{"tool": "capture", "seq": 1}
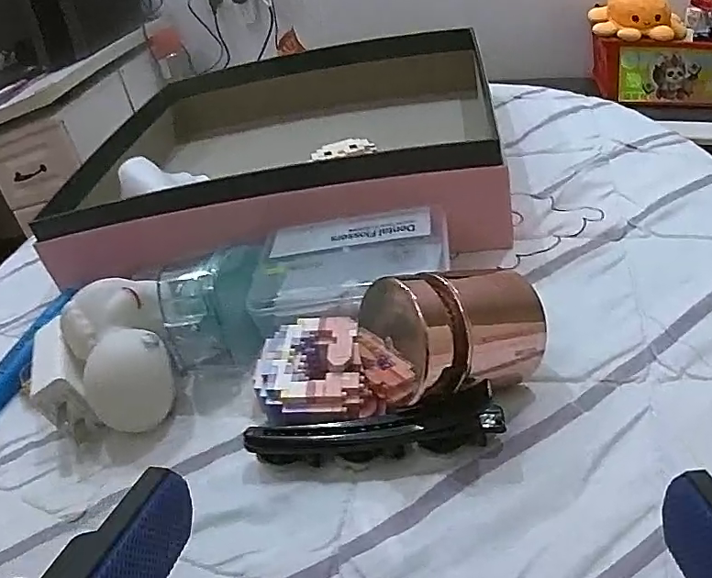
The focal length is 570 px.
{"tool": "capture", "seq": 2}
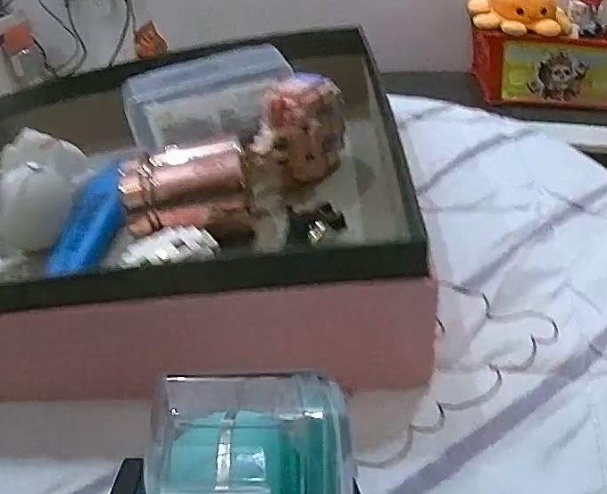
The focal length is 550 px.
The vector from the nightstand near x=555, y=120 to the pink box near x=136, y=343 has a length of 41.7 in.
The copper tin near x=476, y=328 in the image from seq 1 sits 7.1 in from the camera.
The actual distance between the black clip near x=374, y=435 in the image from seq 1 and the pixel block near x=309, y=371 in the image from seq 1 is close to 1.5 in.
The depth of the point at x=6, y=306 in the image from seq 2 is 6.5 in.
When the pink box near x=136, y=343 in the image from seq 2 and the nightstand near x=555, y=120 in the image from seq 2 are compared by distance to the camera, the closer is the pink box.
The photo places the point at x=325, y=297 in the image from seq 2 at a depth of 6.2 in.
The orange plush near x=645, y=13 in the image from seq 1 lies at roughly 37.9 in from the camera.
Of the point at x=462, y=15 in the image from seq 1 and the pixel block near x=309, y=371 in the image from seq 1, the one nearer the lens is the pixel block near x=309, y=371 in the image from seq 1.
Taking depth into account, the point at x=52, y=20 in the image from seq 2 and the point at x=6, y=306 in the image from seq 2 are 53.2 in apart.
